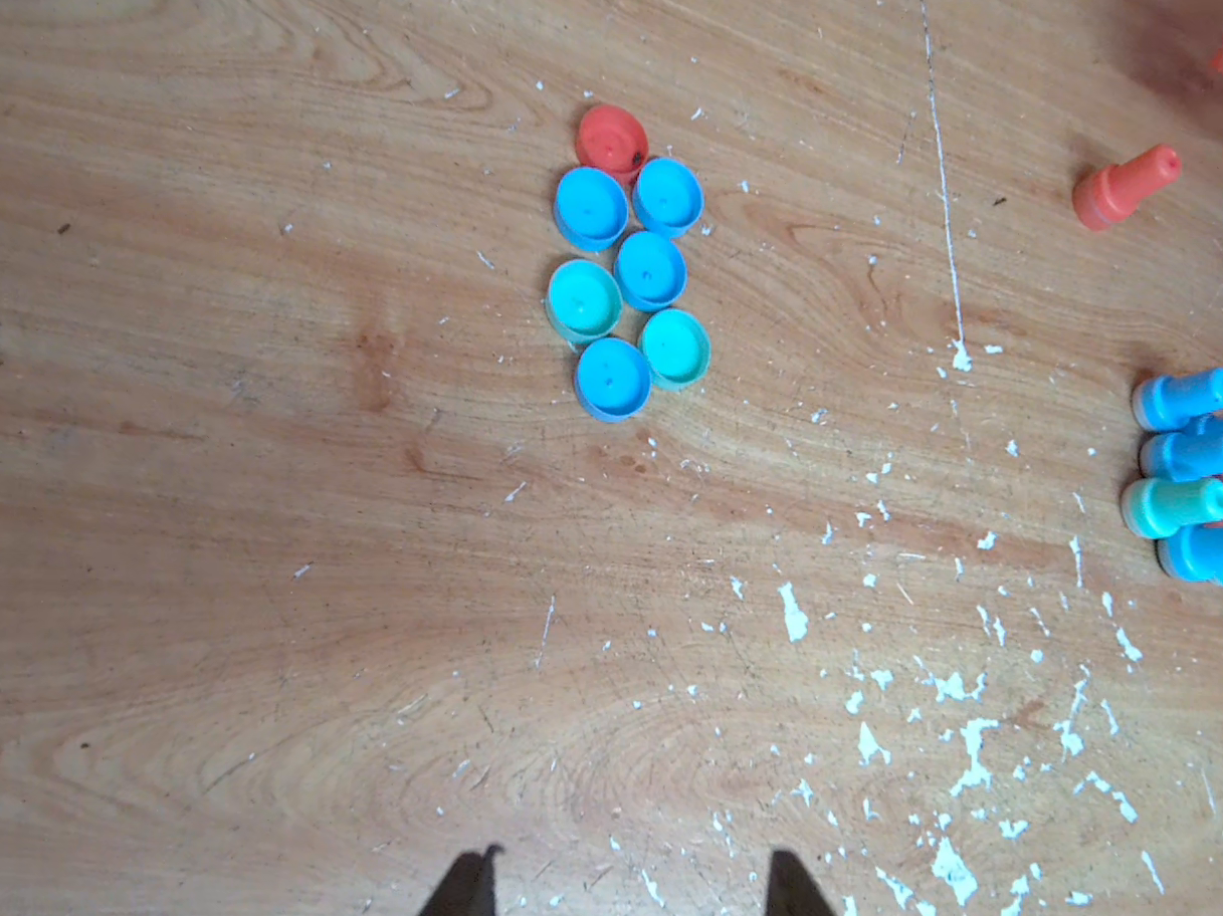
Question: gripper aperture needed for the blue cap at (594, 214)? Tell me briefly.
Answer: Best guess: 2.7 cm.

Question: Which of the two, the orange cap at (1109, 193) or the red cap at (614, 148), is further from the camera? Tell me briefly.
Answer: It would be the orange cap.

